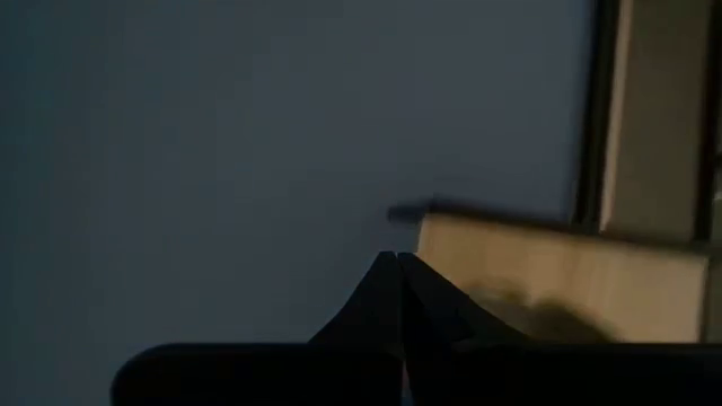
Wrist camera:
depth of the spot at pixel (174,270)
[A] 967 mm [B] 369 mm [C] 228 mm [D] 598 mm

B

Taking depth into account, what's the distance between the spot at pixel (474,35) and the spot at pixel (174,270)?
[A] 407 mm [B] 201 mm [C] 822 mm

A

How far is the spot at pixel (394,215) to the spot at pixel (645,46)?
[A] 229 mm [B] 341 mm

B

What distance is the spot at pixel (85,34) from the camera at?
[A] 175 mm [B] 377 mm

B

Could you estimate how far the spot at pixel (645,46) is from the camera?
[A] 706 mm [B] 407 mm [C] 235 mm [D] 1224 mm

B

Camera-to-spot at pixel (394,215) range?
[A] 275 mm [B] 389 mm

B

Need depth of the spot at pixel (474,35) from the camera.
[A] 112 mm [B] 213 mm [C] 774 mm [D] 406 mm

D

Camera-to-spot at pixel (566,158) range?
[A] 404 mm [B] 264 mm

A

